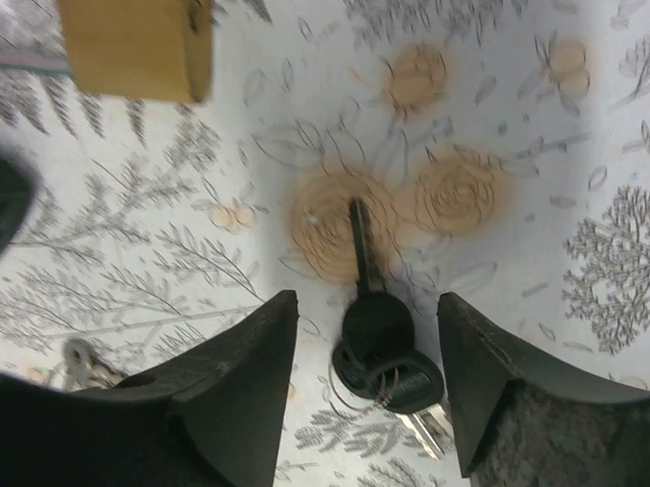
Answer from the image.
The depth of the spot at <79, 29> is 15 cm.
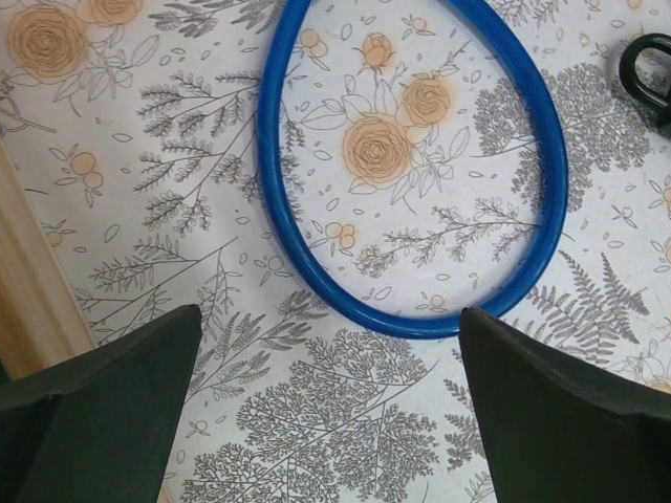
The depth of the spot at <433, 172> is 26 cm.
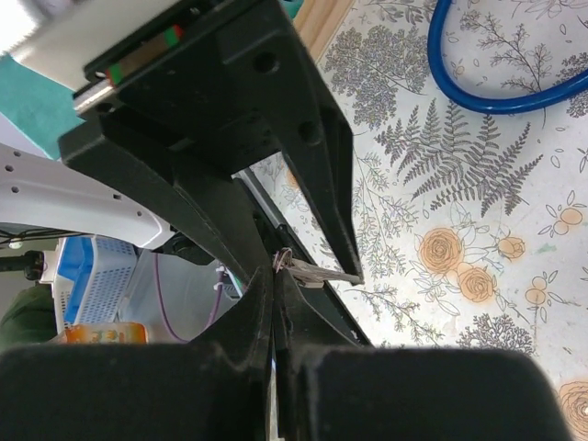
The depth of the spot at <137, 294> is 85 cm.
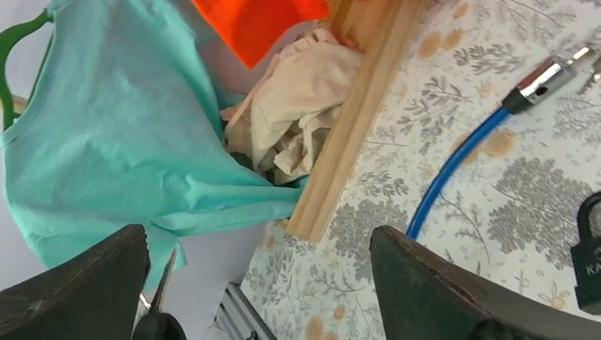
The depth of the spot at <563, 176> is 42 cm.
